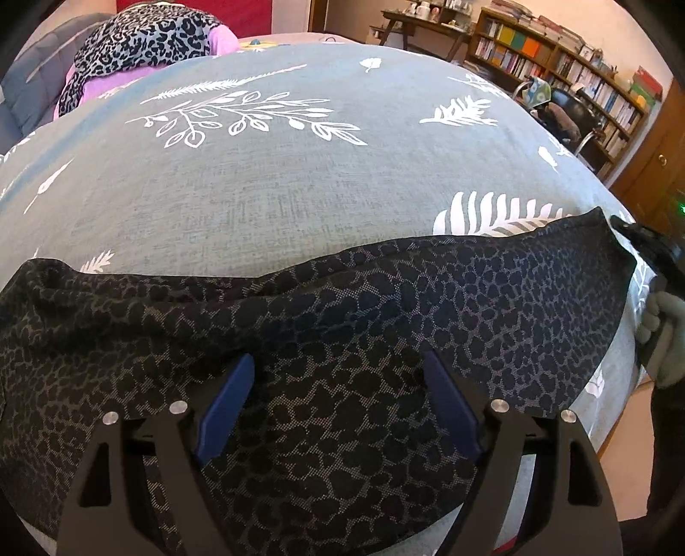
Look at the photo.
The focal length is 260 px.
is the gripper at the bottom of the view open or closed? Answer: it's open, with a wide gap between its two fingers.
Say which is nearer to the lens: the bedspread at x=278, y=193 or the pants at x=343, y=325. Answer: pants
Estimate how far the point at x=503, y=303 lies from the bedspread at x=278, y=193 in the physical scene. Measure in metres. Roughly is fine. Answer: 0.18
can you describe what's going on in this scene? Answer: a dark garment with a leopard-like pattern is spread out on a bed with a leafy print cover. another gripper, held by a gloved hand, is at the right by the end of the garment. there's a full bookshelf in the background and more clothing piled at the far side of the bed.
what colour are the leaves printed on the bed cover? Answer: white
